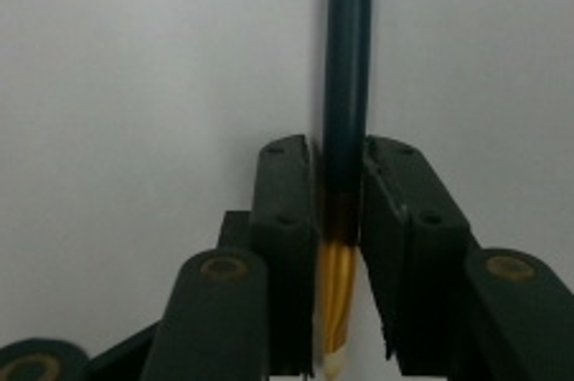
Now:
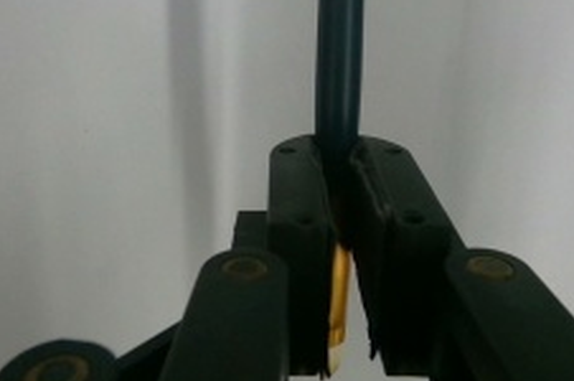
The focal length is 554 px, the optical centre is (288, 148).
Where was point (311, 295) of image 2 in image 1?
on the gripper
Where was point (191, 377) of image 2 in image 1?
on the gripper
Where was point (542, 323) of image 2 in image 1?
on the gripper
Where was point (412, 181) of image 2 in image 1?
on the gripper
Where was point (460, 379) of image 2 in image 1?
on the gripper
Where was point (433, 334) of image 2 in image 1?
on the gripper
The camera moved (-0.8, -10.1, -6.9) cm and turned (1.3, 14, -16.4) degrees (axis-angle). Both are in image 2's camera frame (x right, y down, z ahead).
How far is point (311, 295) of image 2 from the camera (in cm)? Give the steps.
Match in image 1: it moves with the camera, so can't triangulate
Depth ~ 7.2 cm
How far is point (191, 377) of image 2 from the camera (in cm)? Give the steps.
Match in image 1: it moves with the camera, so can't triangulate
Depth ~ 5.2 cm
